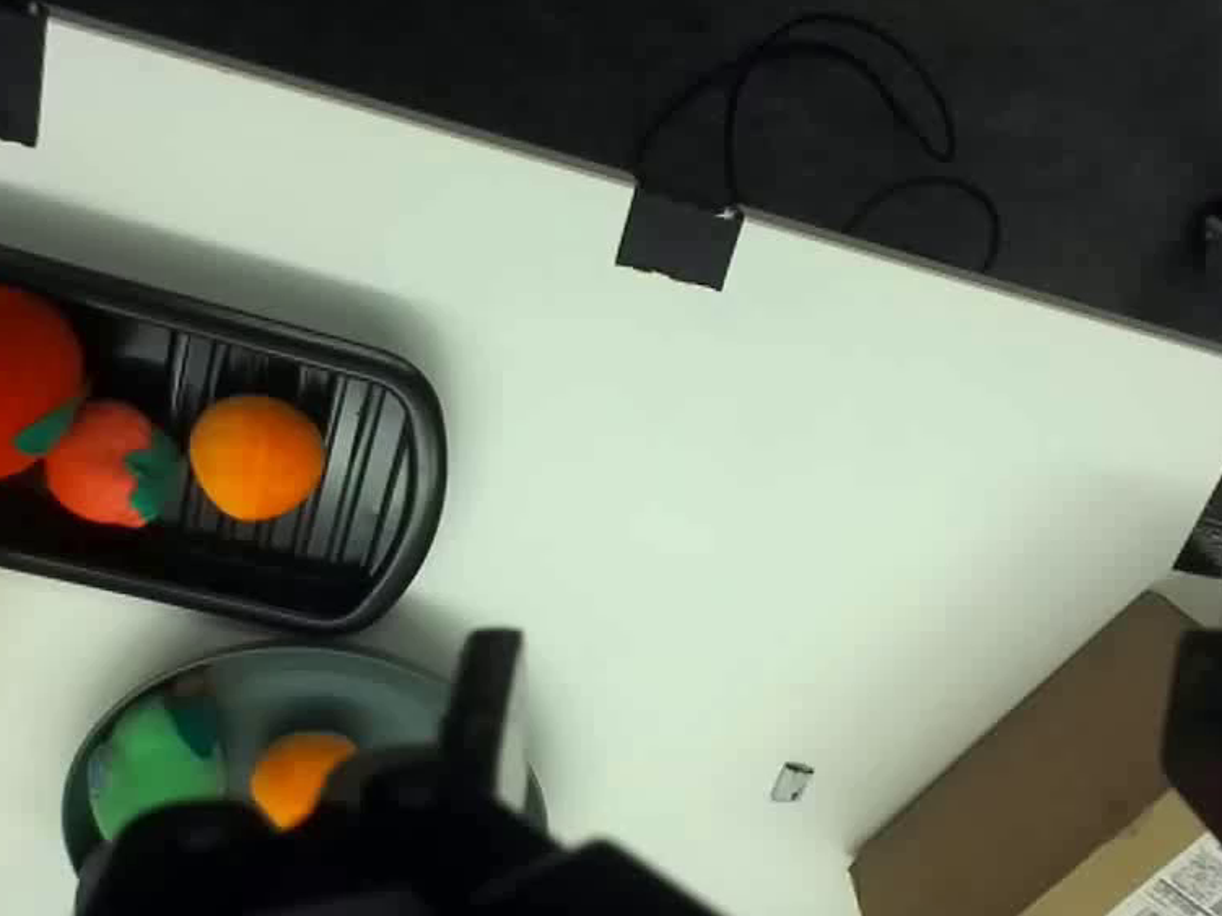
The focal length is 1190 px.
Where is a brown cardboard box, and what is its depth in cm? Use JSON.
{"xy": [1051, 820], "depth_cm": 60.7}
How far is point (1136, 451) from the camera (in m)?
0.603
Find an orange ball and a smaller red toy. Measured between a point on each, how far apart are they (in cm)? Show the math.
Orange ball: pixel (256, 446), depth ~ 52.5 cm
Smaller red toy: pixel (111, 467), depth ~ 51.7 cm
Gap across the image ~ 6.1 cm
Depth gap = 52.5 - 51.7 = 0.8 cm
Total distance = sqrt(gap across the image**2 + depth gap**2) = sqrt(6.1**2 + 0.8**2) = 6.2 cm
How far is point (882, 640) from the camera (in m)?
0.651
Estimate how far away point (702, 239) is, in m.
0.532
